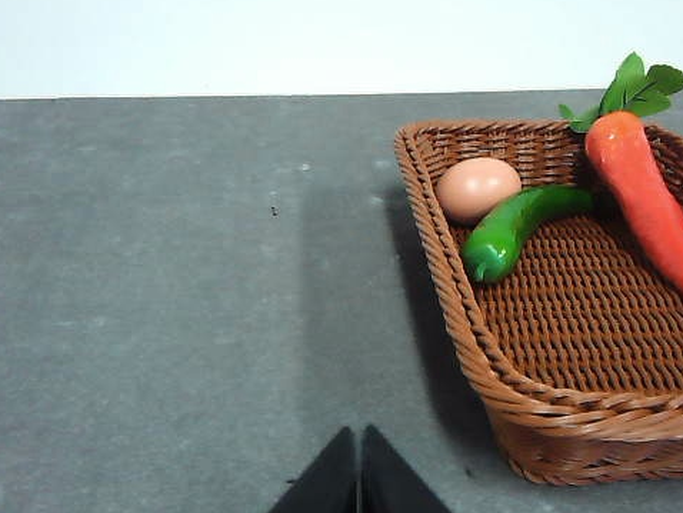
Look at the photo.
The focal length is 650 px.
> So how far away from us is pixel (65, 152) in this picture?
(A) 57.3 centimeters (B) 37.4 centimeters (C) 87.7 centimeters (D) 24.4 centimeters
A
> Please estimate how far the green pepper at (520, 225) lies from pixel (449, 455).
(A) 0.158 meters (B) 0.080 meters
A
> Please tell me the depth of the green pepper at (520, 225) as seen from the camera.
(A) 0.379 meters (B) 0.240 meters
A
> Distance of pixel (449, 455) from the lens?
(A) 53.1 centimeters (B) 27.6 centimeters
B
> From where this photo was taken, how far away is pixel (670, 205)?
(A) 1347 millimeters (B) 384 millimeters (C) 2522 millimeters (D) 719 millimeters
B
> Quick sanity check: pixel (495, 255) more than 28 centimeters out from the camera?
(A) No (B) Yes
B
